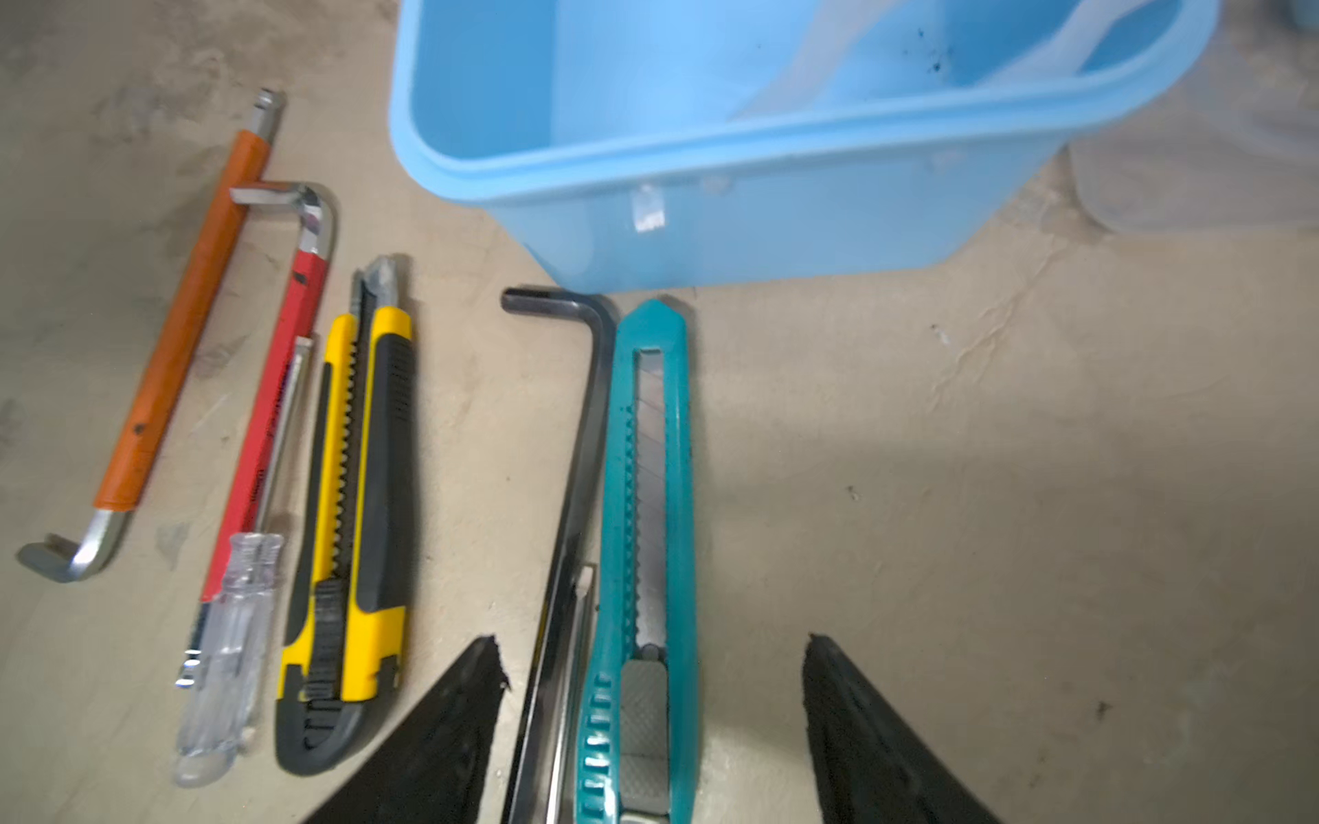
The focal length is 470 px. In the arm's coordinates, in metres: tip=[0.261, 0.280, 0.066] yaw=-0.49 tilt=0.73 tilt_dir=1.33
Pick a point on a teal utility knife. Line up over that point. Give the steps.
Teal utility knife: pixel (639, 736)
Where the gripper would land: (676, 630)
Gap right in the image ≈ -0.010 m
Gap up in the image ≈ -0.026 m
Image right, in the arm's axes = (cos(yaw), sin(yaw)) = (cos(-0.49), sin(-0.49)) = (0.882, -0.471)
Image up, in the arm's axes = (-sin(yaw), cos(yaw)) = (0.471, 0.882)
Move = gap right · image right + gap up · image up = -0.010 · (0.882, -0.471) + (-0.026) · (0.471, 0.882) = (-0.021, -0.018) m
Goal = tip + move = (0.261, 0.280) + (-0.021, -0.018) = (0.240, 0.262) m
Length of the move = √((-0.021)² + (-0.018)²) = 0.028 m
Already lined up (within 0.02 m)? 0.028 ≥ 0.02, so no
